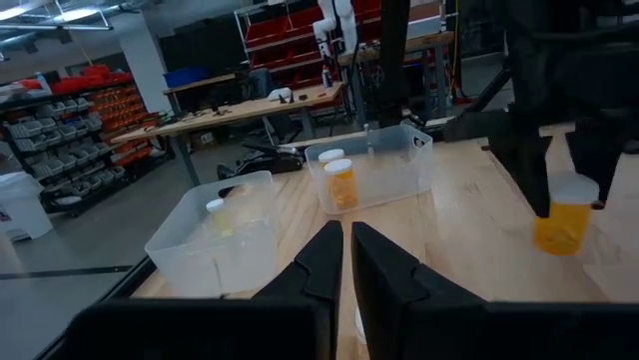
How much space is there between your fingertips and the white cap at x=573, y=188 in metres? Just the number.
0.270
Robot, is the bottle at x=342, y=185 under 0.26 m from your finger tips? (Y/N)
N.
